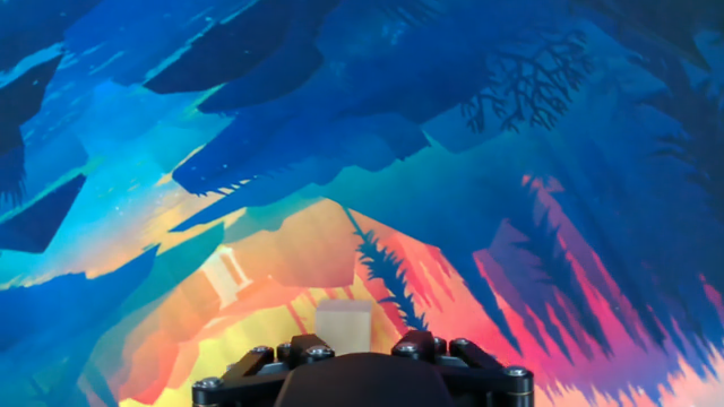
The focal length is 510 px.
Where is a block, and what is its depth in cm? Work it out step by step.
Pixel: (343, 320)
Edge pixels: (315, 327), (371, 327)
Size in pixels = 371 - 315 = 56 px
Actual size ≈ 3.0 cm
Depth = focal length × actual size / size in pixels = 510 × 3.0 / 56 = 27.3 cm
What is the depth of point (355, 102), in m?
0.291
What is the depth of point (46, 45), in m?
0.295
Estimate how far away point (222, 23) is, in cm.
29.2
